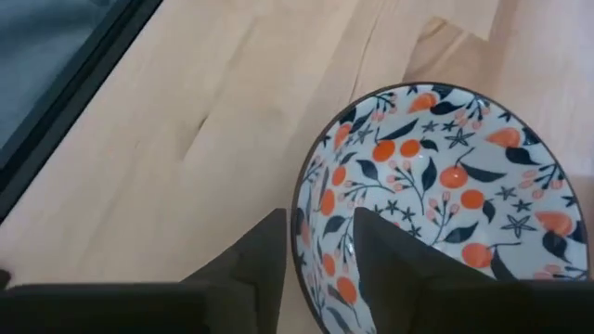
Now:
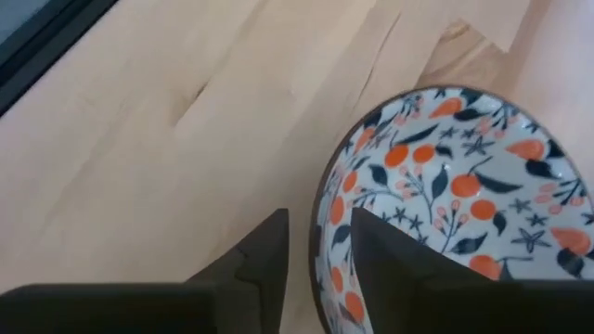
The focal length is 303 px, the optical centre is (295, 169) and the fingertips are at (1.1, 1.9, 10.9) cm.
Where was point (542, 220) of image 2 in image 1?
[527, 205]
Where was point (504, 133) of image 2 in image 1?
[481, 123]
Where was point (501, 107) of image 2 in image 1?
[473, 99]
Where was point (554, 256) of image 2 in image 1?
[540, 239]
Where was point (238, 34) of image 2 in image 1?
[230, 66]
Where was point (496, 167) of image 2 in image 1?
[479, 157]
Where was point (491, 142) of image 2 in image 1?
[471, 133]
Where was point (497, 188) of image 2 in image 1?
[483, 177]
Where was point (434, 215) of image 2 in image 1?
[426, 207]
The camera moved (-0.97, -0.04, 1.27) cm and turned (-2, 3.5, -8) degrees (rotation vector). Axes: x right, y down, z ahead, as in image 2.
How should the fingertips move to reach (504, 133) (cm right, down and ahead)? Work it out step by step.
Same point in image 1: (481, 123)
Lens distortion: small
Corrected for the turn = (481, 123) rotated by (2, -3.5, 8) degrees = (462, 138)
Disparity in x = 462 - 504 = -42 px
Pixels from centre = 462 - 295 = 167 px
Depth = (focal length * move right - pixels from centre * move ahead) / disparity = (303 * (-0.97) - 167 * 1.27) / (-42) = (-293.91 - 212.09) / (-42) = -506 / (-42) = 12.0 cm
Right of the camera = (x - centre x) * depth / focal length = (504 - 295) * 12.0 / 303 = 8.3 cm
Down from the camera = (y - centre y) * depth / focal length = (133 - 169) * 12.0 / 303 = -1.4 cm
From the fingertips = (right, down, depth) - fingertips = (8.3, -1.4, 12.0) - (1.1, 1.9, 10.9) = (7.2, -3.3, 1.1) cm
Between the fingers? no
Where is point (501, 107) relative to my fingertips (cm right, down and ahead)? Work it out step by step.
Same point in image 1: (473, 99)
Lens distortion: small
Corrected for the turn = (473, 99) rotated by (2, -3.5, 8) degrees = (459, 114)
Disparity in x = 459 - 501 = -42 px
Pixels from centre = 459 - 295 = 164 px
Depth = (focal length * move right - pixels from centre * move ahead) / disparity = (303 * (-0.97) - 164 * 1.27) / (-42) = (-293.91 - 208.28) / (-42) = -502.19 / (-42) = 12.0 cm
Right of the camera = (x - centre x) * depth / focal length = (501 - 295) * 12.0 / 303 = 8.2 cm
Down from the camera = (y - centre y) * depth / focal length = (107 - 169) * 12.0 / 303 = -2.5 cm
From the fingertips = (right, down, depth) - fingertips = (8.2, -2.5, 12.0) - (1.1, 1.9, 10.9) = (7.1, -4.4, 1.1) cm
Between the fingers? no
